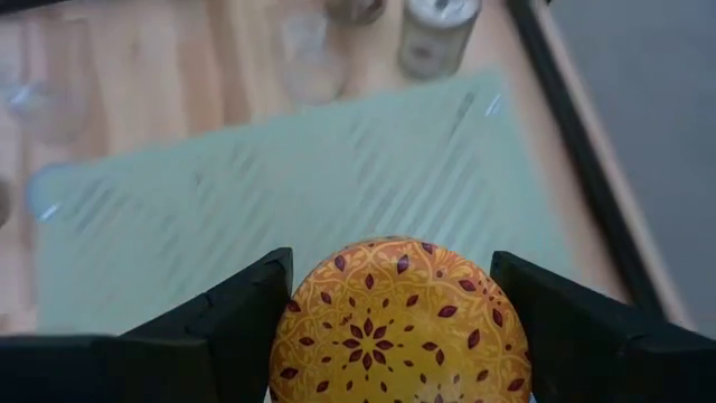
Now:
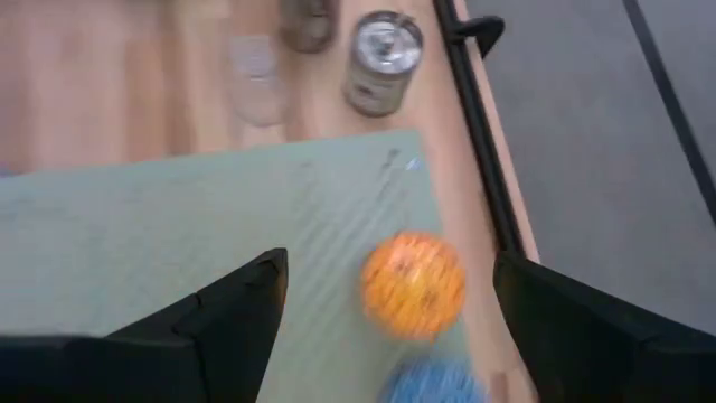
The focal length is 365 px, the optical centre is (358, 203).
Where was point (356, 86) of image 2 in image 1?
[412, 49]
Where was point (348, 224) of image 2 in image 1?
[426, 180]
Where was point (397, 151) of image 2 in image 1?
[473, 96]
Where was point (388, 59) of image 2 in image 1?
[447, 11]
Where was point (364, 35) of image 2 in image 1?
out of view
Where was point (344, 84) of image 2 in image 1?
[398, 50]
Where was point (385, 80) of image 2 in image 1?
[444, 35]
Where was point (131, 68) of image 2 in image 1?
[187, 62]
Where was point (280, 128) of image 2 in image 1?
[335, 100]
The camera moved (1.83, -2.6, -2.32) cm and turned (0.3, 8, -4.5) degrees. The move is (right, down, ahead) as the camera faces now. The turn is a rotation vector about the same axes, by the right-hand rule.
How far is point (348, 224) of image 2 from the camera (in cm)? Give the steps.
Match in image 1: (426, 180)
Lens distortion: small
Without the rotation = (426, 180) rotated by (-0.3, -8, 4.5) degrees = (376, 186)
Parallax in y = 186 − 224 = -38 px
Pixels from centre = 186 − 203 = -17 px
Depth = (focal length × move down − pixels from centre × move ahead) / parallax = (365 × (-2.6) − (-17) × (-2.32)) / (-38) = (-949 − 39.44) / (-38) = -988.44 / (-38) = 26.0 cm
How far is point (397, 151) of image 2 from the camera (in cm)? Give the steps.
Match in image 1: (473, 96)
Lens distortion: small
Without the rotation = (473, 96) rotated by (-0.3, -8, 4.5) degrees = (426, 109)
Parallax in y = 109 − 151 = -42 px
Pixels from centre = 109 − 203 = -94 px
Depth = (focal length × move down − pixels from centre × move ahead) / parallax = (365 × (-2.6) − (-94) × (-2.32)) / (-42) = (-949 − 218.08) / (-42) = -1167.08 / (-42) = 27.8 cm
